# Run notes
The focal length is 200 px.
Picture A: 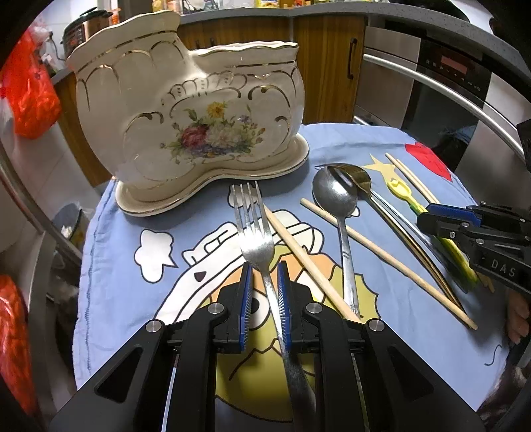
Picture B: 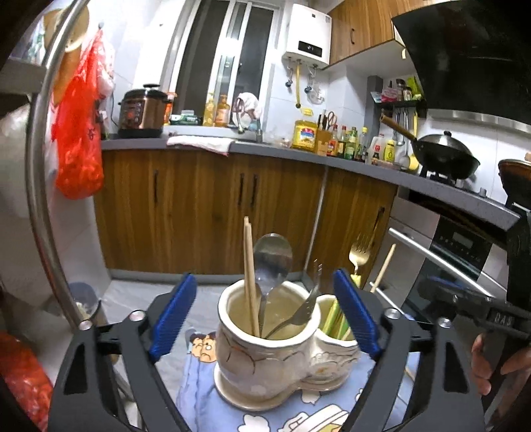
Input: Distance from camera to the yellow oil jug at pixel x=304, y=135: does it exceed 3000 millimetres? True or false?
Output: false
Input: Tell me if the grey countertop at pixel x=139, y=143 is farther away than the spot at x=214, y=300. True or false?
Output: false
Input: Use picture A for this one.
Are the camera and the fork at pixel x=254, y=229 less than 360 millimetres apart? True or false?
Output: true
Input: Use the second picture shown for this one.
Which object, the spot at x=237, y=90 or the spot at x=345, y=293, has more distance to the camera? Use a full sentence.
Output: Measured from the camera, the farther of the spot at x=237, y=90 and the spot at x=345, y=293 is the spot at x=237, y=90.
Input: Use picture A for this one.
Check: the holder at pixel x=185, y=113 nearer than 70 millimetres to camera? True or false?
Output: false
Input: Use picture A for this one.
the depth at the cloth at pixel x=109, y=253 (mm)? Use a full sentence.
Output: By my estimate, the cloth at pixel x=109, y=253 is 133 millimetres from the camera.
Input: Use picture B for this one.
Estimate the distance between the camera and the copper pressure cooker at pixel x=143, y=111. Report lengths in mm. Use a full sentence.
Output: The copper pressure cooker at pixel x=143, y=111 appears at a camera distance of 766 millimetres.
